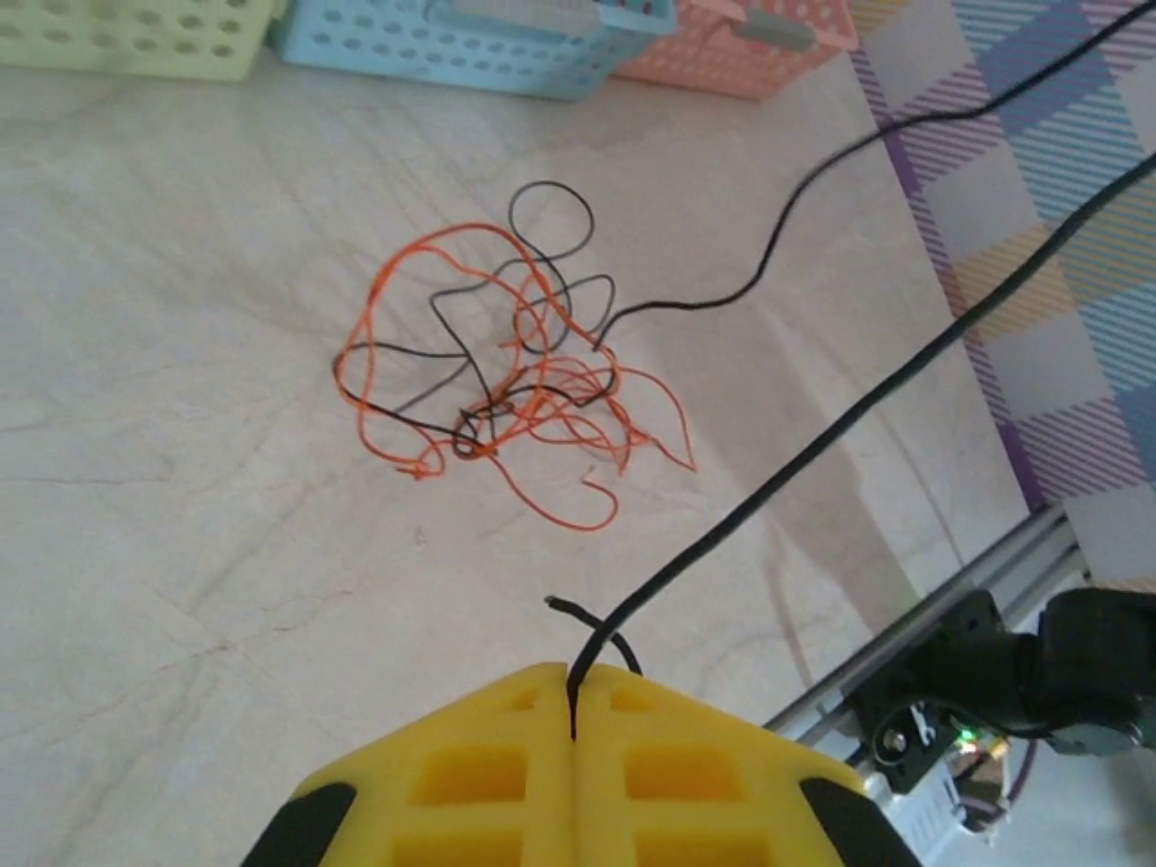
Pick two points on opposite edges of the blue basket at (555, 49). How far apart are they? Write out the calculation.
Physical span ≈ 19.7 cm
Opposite edges: (275, 49), (643, 49)
Apparent span = 643 - 275 = 368 px
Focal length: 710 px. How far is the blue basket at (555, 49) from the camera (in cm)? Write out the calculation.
Depth = focal length · physical span / apparent span = 710 · 19.7 / 368 = 38.0 cm
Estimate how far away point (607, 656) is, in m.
0.35
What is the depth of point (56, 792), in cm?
22.5
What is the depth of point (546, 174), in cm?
41.8
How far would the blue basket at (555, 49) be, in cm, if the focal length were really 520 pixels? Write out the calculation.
Depth = focal length · physical span / apparent span = 520 · 19.7 / 368 = 27.8 cm
